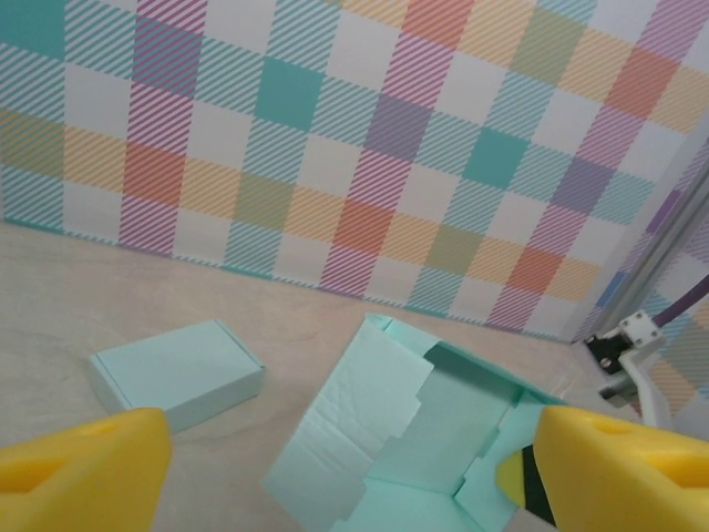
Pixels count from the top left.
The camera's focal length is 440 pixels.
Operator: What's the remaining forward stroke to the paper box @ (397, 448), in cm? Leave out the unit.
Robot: 13.7
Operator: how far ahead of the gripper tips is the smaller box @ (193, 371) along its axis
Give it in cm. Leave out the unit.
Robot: 30.4
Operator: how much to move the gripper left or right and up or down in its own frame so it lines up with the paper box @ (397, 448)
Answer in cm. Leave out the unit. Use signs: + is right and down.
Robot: (3.2, 16.0)
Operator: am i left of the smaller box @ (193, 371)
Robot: no
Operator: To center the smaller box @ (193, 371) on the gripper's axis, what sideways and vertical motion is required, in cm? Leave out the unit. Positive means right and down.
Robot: (-16.7, 23.4)
